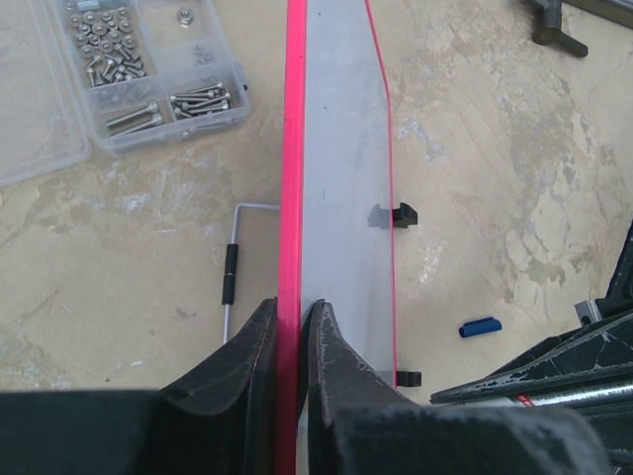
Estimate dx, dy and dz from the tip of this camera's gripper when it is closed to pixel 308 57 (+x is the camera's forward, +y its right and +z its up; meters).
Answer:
(0.002, 0.004, 0.089)

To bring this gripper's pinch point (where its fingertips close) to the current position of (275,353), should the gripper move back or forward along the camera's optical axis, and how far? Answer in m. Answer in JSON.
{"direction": "back", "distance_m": 0.034}

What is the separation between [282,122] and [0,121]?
24.6 centimetres

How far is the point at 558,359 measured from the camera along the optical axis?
0.163m

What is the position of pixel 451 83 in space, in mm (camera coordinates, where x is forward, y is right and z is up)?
(474, 151, 172)

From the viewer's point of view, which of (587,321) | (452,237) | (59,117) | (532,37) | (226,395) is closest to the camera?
(226,395)

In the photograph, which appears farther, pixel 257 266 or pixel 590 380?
pixel 257 266

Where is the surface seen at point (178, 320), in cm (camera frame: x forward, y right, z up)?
(36.2, -11.8, -7.0)

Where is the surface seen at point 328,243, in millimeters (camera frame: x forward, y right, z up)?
(167, 5, -3)

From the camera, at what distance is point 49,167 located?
1.200ft

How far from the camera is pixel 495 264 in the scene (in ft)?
1.433

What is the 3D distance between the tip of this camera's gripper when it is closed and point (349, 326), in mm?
52

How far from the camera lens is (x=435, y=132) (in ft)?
1.497

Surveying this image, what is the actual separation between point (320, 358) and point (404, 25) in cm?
47.7

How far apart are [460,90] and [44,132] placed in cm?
42.0

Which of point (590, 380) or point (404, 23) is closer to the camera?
point (590, 380)

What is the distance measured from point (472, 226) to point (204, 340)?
28.8cm

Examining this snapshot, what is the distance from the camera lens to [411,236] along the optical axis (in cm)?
42.4

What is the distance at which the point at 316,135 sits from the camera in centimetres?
15.5

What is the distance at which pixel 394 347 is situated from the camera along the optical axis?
377 mm

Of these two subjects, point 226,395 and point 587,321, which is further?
point 587,321

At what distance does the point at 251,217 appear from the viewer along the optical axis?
39.4 centimetres

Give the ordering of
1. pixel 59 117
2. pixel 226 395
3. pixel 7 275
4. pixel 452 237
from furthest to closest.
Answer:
pixel 452 237, pixel 59 117, pixel 7 275, pixel 226 395

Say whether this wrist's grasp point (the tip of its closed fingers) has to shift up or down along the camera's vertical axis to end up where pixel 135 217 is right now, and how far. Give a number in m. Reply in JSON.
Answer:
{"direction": "up", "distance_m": 0.043}

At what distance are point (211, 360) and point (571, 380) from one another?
141 mm

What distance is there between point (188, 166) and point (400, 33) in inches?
11.02

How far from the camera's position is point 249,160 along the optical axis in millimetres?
406
